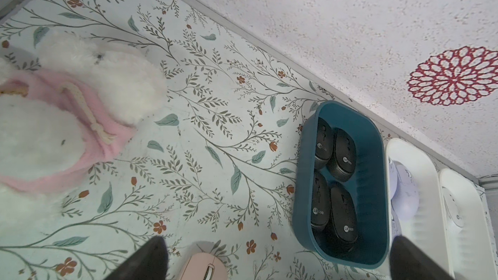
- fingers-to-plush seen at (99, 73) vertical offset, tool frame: up: 0.018 m
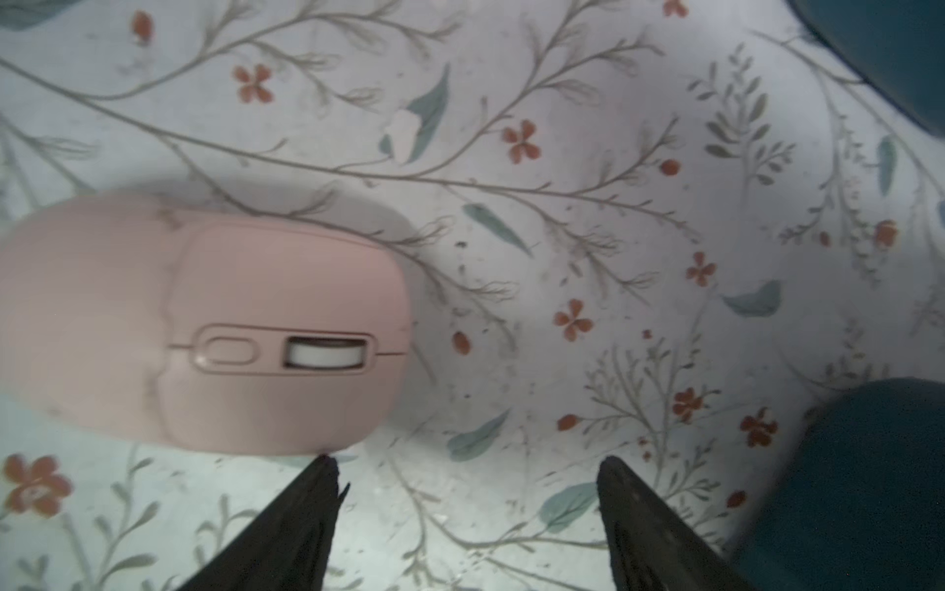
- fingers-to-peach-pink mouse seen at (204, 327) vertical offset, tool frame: up: 0.045 m
